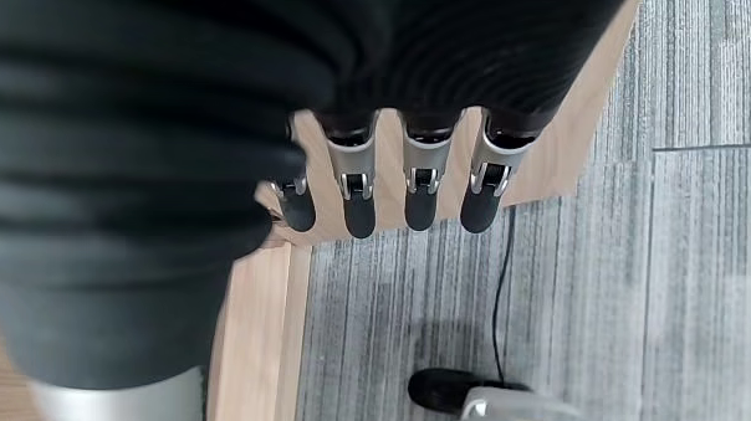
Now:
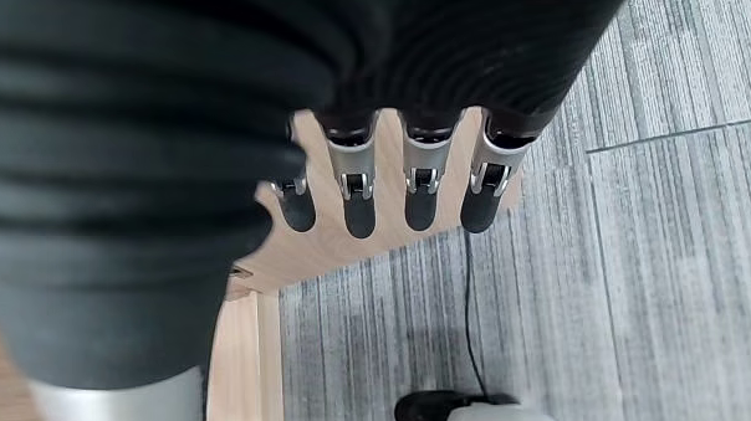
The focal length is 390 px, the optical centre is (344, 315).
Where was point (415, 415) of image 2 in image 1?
[430, 390]
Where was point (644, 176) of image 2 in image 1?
[708, 185]
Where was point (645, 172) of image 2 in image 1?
[711, 180]
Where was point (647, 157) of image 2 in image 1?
[715, 164]
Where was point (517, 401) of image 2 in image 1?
[535, 393]
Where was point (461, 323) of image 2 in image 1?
[491, 307]
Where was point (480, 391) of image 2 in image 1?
[498, 378]
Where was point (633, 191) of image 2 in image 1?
[694, 198]
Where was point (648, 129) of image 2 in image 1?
[721, 136]
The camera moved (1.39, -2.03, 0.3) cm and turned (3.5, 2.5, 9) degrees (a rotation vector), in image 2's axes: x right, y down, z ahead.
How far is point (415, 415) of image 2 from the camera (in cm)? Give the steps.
Same point in image 1: (430, 390)
Lens distortion: small
With the camera's turn undone = (430, 390) rotated by (-3.5, -2.5, -9) degrees = (426, 401)
Disparity in y = 401 - 415 = -14 px
Pixels from centre = 401 - 315 = 86 px
Depth = (focal length × move down - pixels from centre × move ahead) / disparity = (390 × (-2.03) - 86 × 0.3) / (-14) = (-791.7 - 25.8) / (-14) = -817.5 / (-14) = 58.4 cm
